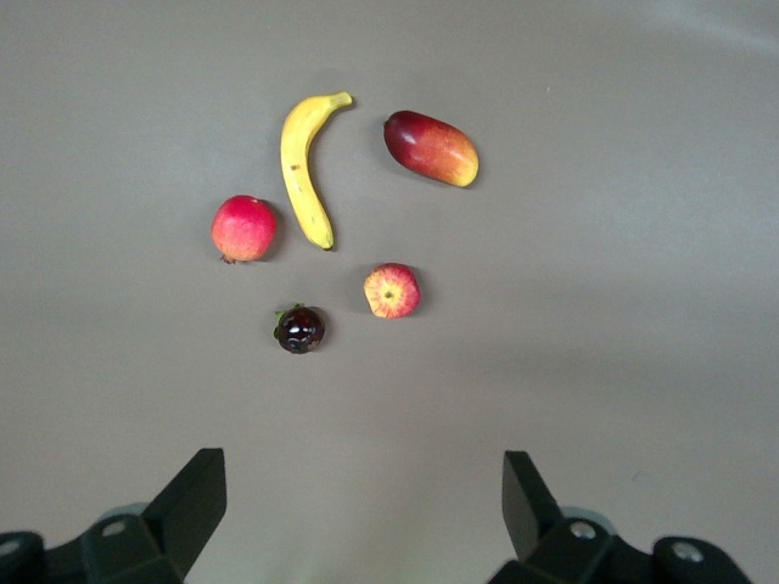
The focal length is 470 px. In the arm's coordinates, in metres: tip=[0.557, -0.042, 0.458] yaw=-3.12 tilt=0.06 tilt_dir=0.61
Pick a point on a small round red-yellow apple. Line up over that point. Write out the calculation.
Small round red-yellow apple: pixel (391, 286)
Where the gripper would land: (400, 309)
Error right in the image ≈ -0.010 m
Error up in the image ≈ 0.027 m
Image right, in the arm's axes = (cos(yaw), sin(yaw)) = (cos(-3.12), sin(-3.12)) = (-1.000, -0.022)
Image up, in the arm's axes = (-sin(yaw), cos(yaw)) = (0.022, -1.000)
Move = error right × image right + error up × image up = -0.010 × (-1.000, -0.022) + 0.027 × (0.022, -1.000) = (0.011, -0.027) m
Goal = tip + move = (0.557, -0.042) + (0.011, -0.027) = (0.568, -0.069) m
Distance to move = √(0.011² + (-0.027)²) = 0.029 m
Already lined up (within 0.02 m)? 0.029 ≥ 0.02, so no
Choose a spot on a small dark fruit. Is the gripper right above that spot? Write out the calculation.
Small dark fruit: pixel (298, 331)
Where the gripper would land: (400, 309)
Error right in the image ≈ -0.128 m
Error up in the image ≈ -0.028 m
Image right, in the arm's axes = (cos(yaw), sin(yaw)) = (cos(-3.12), sin(-3.12)) = (-1.000, -0.022)
Image up, in the arm's axes = (-sin(yaw), cos(yaw)) = (0.022, -1.000)
Move = error right × image right + error up × image up = -0.128 × (-1.000, -0.022) + (-0.028) × (0.022, -1.000) = (0.127, 0.031) m
Goal = tip + move = (0.557, -0.042) + (0.127, 0.031) = (0.684, -0.011) m
Distance to move = √(0.127² + 0.031²) = 0.131 m
Lined up (within 0.02 m)? 0.131 ≥ 0.02, so no
